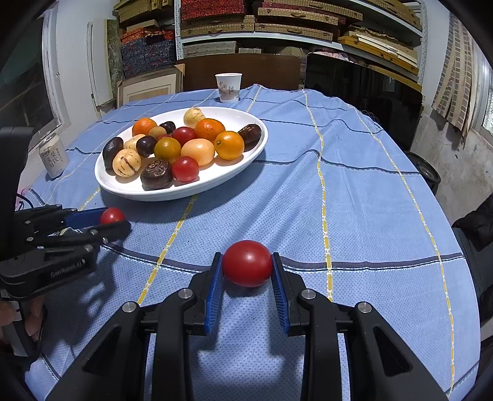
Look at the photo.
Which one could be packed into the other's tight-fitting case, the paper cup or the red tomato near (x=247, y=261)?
the red tomato
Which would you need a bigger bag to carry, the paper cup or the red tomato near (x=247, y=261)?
the paper cup
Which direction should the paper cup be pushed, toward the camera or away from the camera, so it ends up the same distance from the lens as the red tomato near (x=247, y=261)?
toward the camera
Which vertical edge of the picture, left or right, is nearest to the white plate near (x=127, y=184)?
left
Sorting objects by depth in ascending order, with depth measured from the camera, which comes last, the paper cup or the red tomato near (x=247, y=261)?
the paper cup
